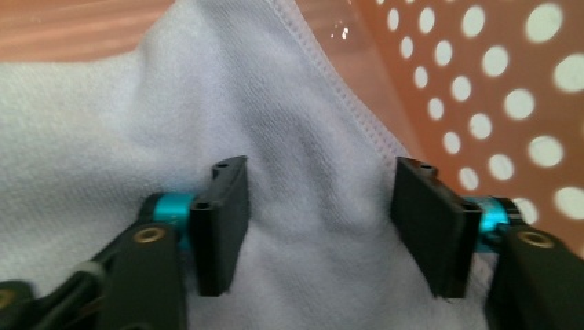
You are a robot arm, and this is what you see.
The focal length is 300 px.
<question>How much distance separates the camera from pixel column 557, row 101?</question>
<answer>about 0.084 metres</answer>
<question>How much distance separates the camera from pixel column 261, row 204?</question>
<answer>about 0.111 metres</answer>
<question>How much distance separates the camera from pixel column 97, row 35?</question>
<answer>about 0.141 metres</answer>
